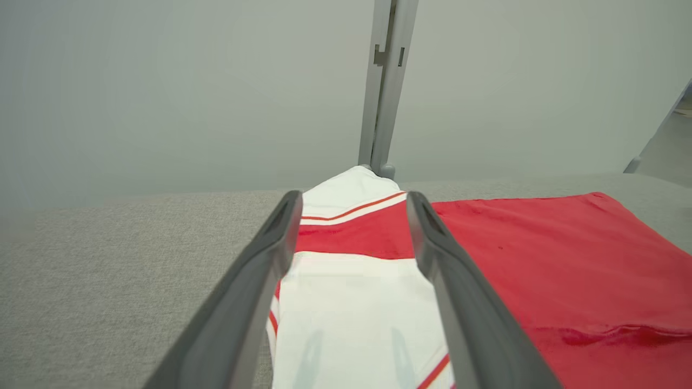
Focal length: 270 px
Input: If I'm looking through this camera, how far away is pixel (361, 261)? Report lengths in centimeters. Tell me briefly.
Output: Pixel (361, 261) has a depth from the camera of 21.3 centimeters.
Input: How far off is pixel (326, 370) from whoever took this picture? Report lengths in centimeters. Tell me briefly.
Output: Pixel (326, 370) lies at roughly 15.1 centimeters from the camera.
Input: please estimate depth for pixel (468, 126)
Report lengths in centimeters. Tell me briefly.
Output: From the lens, pixel (468, 126) is about 64.3 centimeters away.
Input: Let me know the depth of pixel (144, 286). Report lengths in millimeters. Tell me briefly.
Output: Pixel (144, 286) has a depth from the camera of 192 millimeters.
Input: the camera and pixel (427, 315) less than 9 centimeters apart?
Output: No.
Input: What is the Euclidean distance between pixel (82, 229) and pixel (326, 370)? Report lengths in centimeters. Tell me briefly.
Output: Taking depth into account, pixel (82, 229) and pixel (326, 370) are 26.5 centimeters apart.
